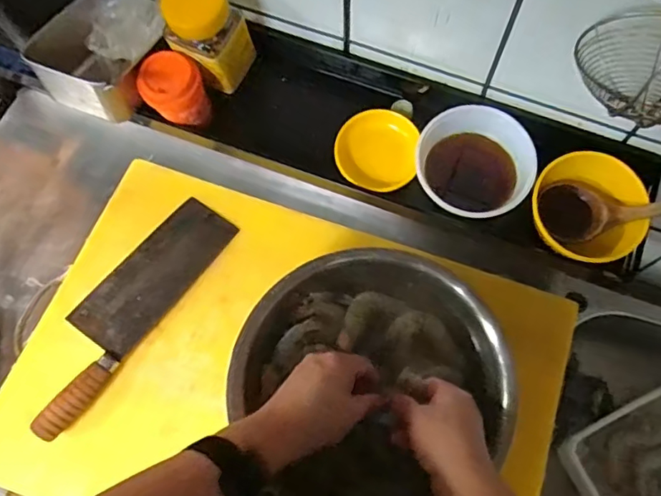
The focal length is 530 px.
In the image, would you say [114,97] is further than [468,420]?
Yes

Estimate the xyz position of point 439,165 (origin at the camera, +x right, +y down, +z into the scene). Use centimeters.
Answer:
(14.2, -10.7, 68.2)

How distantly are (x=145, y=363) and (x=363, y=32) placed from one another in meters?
0.428

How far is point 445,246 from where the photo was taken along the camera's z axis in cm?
74.1

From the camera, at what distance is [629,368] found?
74.7 centimetres

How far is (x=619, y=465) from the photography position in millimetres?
698

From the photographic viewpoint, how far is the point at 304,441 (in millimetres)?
450

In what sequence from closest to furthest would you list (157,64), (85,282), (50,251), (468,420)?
(468,420) < (157,64) < (85,282) < (50,251)

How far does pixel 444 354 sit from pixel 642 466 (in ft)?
1.260

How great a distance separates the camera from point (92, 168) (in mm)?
725

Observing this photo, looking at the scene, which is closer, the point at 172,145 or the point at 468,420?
the point at 468,420

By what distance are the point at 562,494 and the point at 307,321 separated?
47.6 cm

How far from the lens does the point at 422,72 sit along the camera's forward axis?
1.830 feet

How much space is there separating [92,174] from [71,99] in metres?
0.191

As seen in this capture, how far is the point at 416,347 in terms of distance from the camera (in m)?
0.574

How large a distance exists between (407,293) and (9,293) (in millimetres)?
481

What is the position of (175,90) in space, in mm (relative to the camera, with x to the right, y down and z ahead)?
(-148, -152, 526)

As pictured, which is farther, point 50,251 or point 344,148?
point 50,251

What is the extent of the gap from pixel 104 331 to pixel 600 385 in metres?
0.673

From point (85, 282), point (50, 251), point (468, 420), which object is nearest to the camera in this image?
point (468, 420)

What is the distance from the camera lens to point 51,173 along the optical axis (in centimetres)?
72.6

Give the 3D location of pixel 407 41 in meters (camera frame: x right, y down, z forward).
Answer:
(0.081, -0.216, 0.552)

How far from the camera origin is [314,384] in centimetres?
46.9
